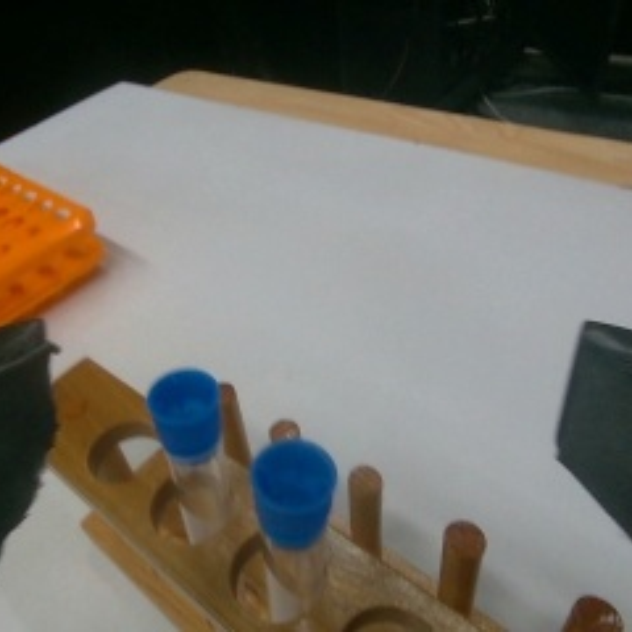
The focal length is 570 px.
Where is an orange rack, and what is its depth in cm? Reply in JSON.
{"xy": [1, 240], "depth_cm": 35.5}
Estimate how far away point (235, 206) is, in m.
0.428
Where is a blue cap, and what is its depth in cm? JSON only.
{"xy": [290, 467], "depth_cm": 11.1}
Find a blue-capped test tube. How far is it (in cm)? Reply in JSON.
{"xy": [183, 398], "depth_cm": 13.1}
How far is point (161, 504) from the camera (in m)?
0.159
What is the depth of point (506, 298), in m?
0.307
